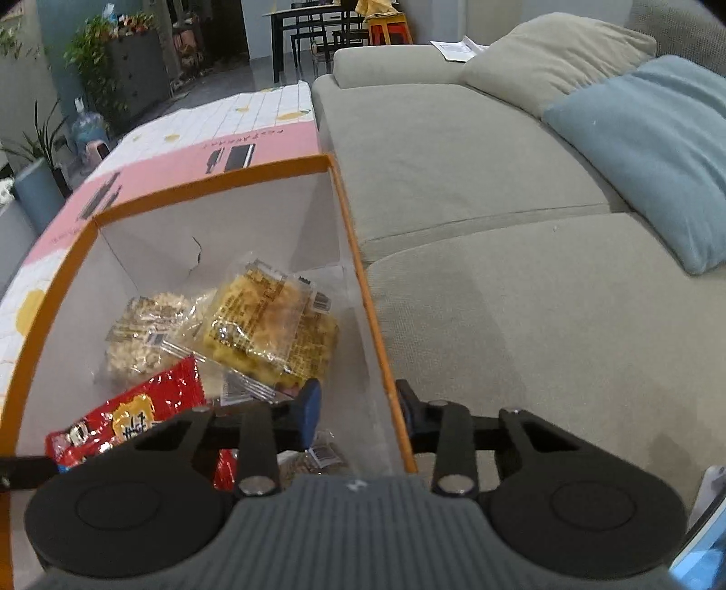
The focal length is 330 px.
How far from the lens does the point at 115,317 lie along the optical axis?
21.9cm

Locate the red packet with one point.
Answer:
(132, 418)

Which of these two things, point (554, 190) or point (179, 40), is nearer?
point (554, 190)

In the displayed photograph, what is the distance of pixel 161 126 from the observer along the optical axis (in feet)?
2.499

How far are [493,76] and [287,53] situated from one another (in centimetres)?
354.0

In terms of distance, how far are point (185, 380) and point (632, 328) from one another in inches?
14.36

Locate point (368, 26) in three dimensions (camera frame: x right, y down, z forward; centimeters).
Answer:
(9.3, -222.5, 204.7)

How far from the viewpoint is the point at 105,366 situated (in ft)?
0.638

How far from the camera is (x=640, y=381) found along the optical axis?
207 millimetres

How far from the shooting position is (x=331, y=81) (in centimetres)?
91.8

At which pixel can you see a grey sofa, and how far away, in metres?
[499, 204], 0.385 metres

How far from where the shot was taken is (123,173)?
1.866ft

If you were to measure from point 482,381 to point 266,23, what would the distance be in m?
5.125

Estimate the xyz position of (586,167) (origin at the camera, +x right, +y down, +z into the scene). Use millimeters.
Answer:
(376, -226, 433)

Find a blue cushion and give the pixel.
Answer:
(645, 150)

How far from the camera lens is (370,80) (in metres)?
0.854

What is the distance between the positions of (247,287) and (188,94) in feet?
12.865

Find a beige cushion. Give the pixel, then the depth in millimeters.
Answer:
(554,55), 524 millimeters

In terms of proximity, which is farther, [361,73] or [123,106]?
[123,106]

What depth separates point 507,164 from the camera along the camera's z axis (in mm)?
448

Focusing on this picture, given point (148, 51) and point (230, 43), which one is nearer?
point (148, 51)
